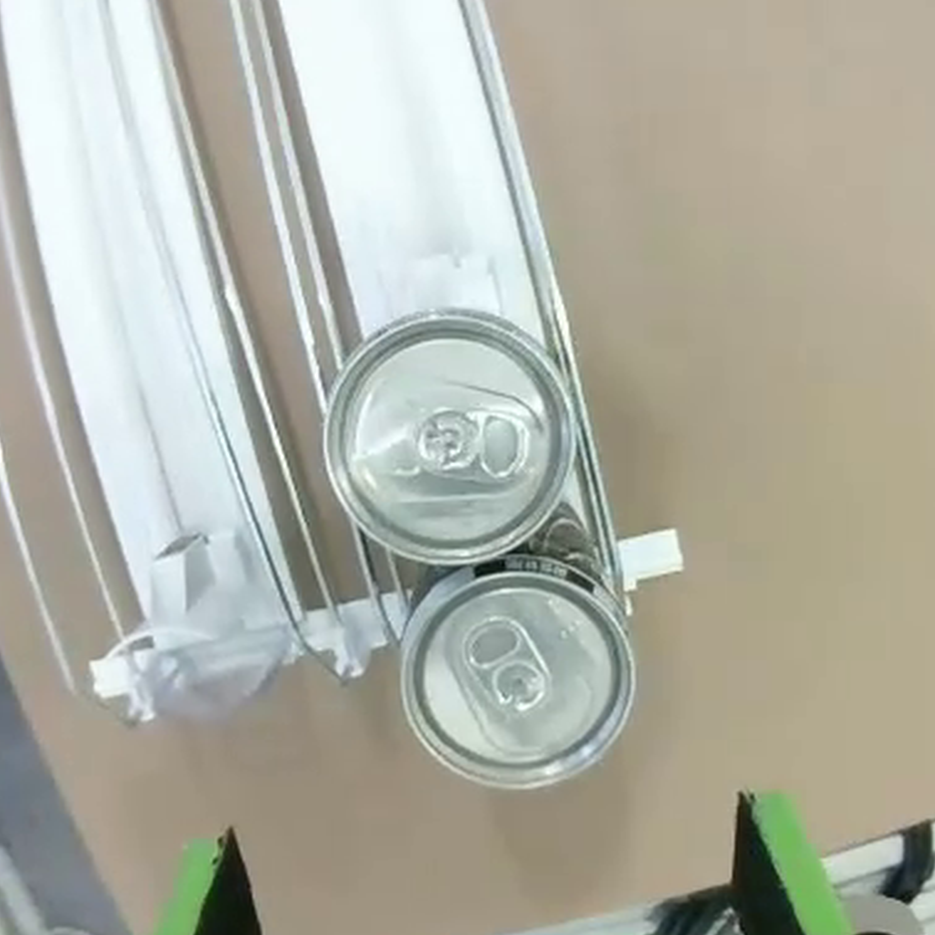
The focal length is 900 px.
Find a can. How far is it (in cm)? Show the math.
Position in the image: (446, 424)
Edge pixels: (450, 312), (450, 565)
Apparent size = 565 - 312 = 253 px
Real size: about 5.5 cm
Depth = focal length * real size / apparent size = 900 * 5.5 / 253 = 19.6 cm
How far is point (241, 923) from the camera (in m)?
0.130
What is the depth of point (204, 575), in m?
0.319
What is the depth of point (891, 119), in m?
0.296
